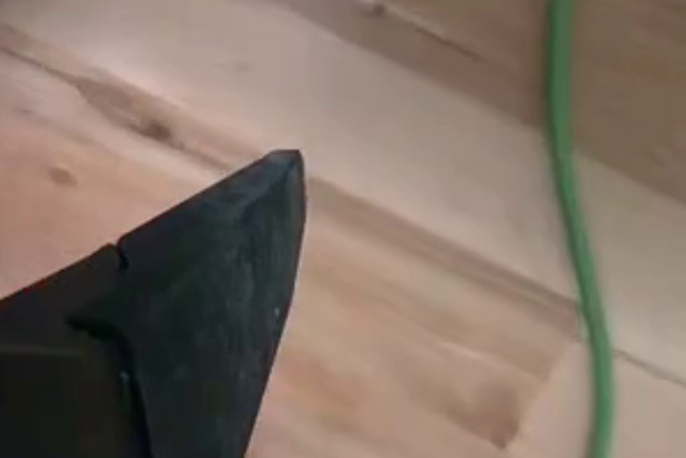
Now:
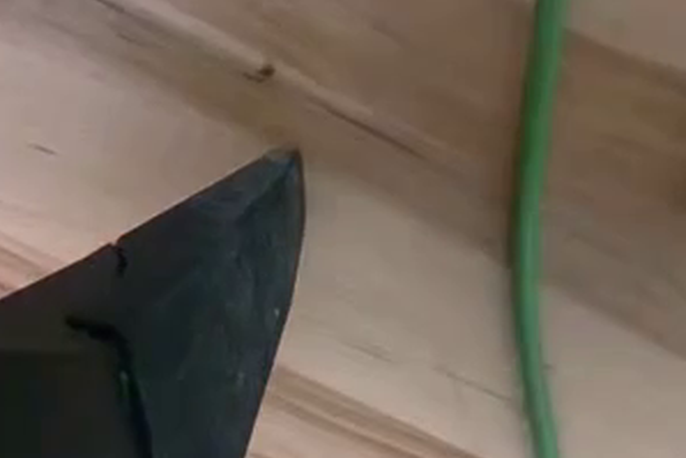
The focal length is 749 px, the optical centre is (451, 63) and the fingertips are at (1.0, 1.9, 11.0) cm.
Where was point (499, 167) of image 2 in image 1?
[536, 65]
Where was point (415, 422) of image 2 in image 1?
[494, 258]
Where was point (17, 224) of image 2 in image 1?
[223, 121]
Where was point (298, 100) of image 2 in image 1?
[400, 26]
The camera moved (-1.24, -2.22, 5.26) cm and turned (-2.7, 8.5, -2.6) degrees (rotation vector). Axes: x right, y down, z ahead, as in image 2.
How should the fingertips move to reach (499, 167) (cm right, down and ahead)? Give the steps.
Same point in image 1: (536, 65)
Lens distortion: small
Without the rotation = (536, 65) rotated by (2.7, -8.5, 2.6) degrees = (425, 31)
Shift in y = 31 - 167 = -136 px
Pixels from centre = 31 - 63 = -32 px
Depth = (focal length * move down - pixels from centre * move ahead) / shift = (749 * (-2.22) - (-32) * 5.26) / (-136) = (-1662.78 - (-168.32)) / (-136) = -1494.46 / (-136) = 11.0 cm
Right of the camera = (x - centre x) * depth / focal length = (499 - 451) * 11.0 / 749 = 0.7 cm
Down from the camera = (y - centre y) * depth / focal length = (167 - 63) * 11.0 / 749 = 1.5 cm
From the fingertips = (right, down, depth) - fingertips = (0.7, 1.5, 11.0) - (1.0, 1.9, 11.0) = (-0.3, -0.4, 0.0) cm
Between the fingers? yes
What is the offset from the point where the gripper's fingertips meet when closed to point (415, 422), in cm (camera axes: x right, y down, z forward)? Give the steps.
Same point in image 1: (494, 258)
Lens distortion: small
Without the rotation = (494, 258) rotated by (2.7, -8.5, 2.6) degrees = (375, 220)
Shift in y = 220 - 422 = -202 px
Pixels from centre = 220 - 63 = 157 px
Depth = (focal length * move down - pixels from centre * move ahead) / shift = (749 * (-2.22) - 157 * 5.26) / (-202) = (-1662.78 - 825.82) / (-202) = -2488.6 / (-202) = 12.3 cm
Right of the camera = (x - centre x) * depth / focal length = (415 - 451) * 12.3 / 749 = -0.6 cm
Down from the camera = (y - centre y) * depth / focal length = (422 - 63) * 12.3 / 749 = 5.9 cm
From the fingertips = (right, down, depth) - fingertips = (-0.6, 5.9, 12.3) - (1.0, 1.9, 11.0) = (-1.6, 4.0, 1.3) cm
Between the fingers? no
